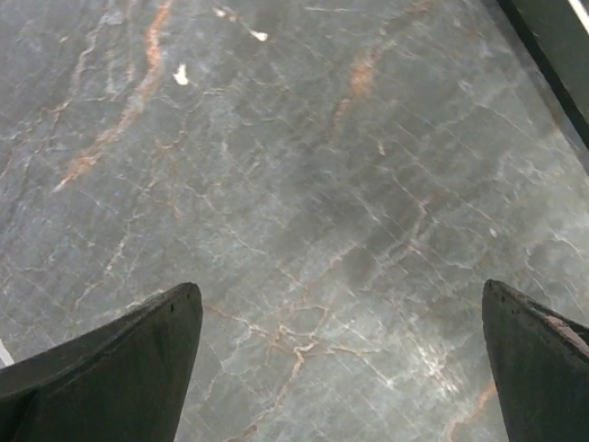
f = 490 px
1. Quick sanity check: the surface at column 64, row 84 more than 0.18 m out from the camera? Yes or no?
yes
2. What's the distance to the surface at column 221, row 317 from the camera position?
0.281 m
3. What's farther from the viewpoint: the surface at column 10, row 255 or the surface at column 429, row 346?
the surface at column 10, row 255
